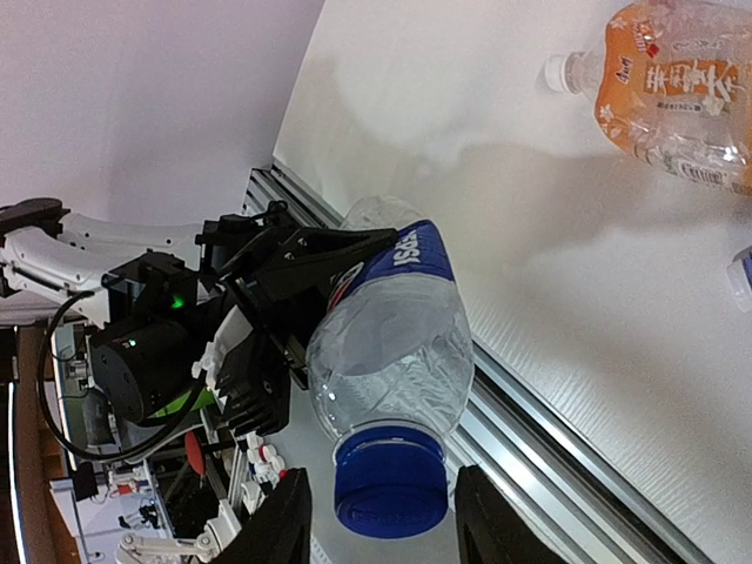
If you push the white cap @ (555, 69) toward the centre of the photo, on which side of it are you, right or left? Right
Viewing this photo on a small screen that starts at the top and scrolls down, which of the blue cap @ (390, 481) or the white cap @ (555, 69) comes into view last? The blue cap
Would a small pan to the right move the white cap @ (555, 69) closer to the edge of the picture? No
Would a stick that only spans the distance from the camera to the blue cap @ (390, 481) be long enough to touch the white cap @ (555, 69) from the camera? No
If the lens is focused on the blue cap @ (390, 481), should I tell the photographer to turn the focus farther or nearer to sharpen the white cap @ (555, 69)? Farther
